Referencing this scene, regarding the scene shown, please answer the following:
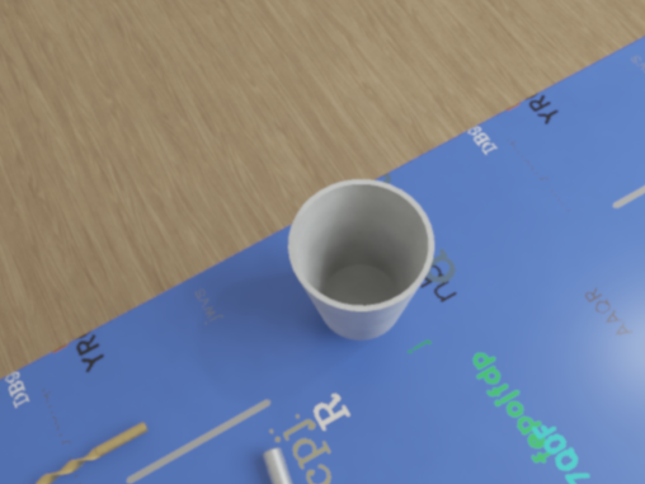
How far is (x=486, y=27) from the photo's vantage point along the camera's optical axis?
1.462 m

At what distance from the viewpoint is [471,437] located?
0.428 m

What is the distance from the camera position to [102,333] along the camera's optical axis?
46.8 cm

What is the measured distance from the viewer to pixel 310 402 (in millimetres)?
442

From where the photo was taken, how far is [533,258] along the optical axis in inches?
18.80

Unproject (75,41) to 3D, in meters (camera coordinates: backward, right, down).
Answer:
(-1.508, -0.564, -0.458)

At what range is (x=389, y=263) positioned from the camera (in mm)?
459

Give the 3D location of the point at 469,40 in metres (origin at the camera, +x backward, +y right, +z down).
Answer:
(-1.450, 0.310, -0.428)

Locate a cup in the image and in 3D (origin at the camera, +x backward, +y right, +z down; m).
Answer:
[361, 254], at (-0.466, 0.027, 0.009)

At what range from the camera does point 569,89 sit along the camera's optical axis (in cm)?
53.5

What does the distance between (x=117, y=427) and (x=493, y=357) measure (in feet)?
0.837

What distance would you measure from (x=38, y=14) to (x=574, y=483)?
1.557 m

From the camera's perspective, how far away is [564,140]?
51.6cm
